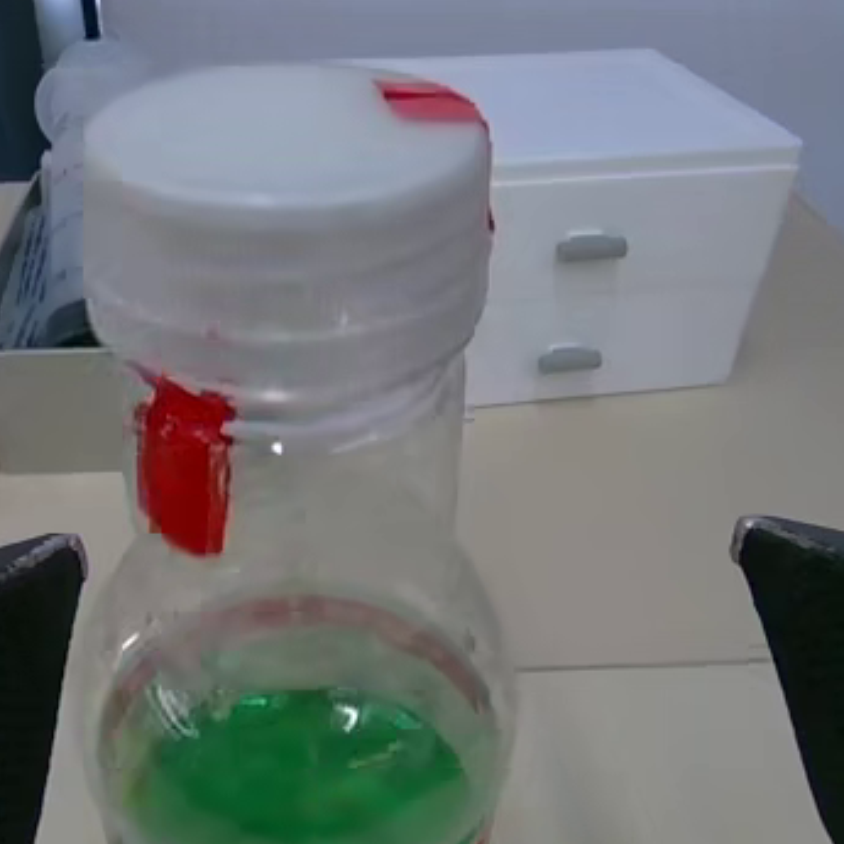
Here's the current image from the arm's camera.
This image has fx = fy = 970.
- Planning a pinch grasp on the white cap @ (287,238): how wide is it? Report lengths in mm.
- 33 mm
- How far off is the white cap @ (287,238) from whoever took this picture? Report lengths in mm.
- 70 mm
